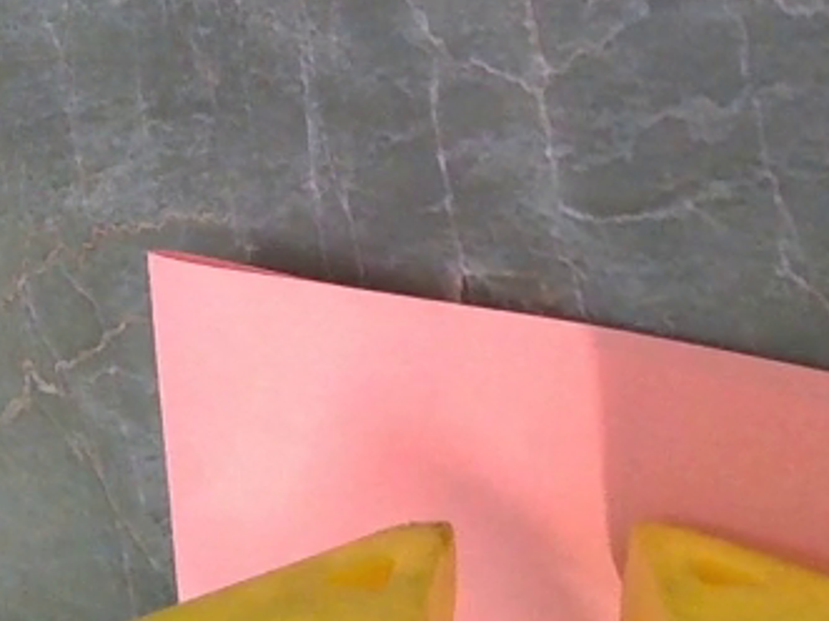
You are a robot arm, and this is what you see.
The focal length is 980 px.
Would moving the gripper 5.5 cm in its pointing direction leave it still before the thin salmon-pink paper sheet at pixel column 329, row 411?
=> Nope
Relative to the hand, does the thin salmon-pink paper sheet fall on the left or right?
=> Left
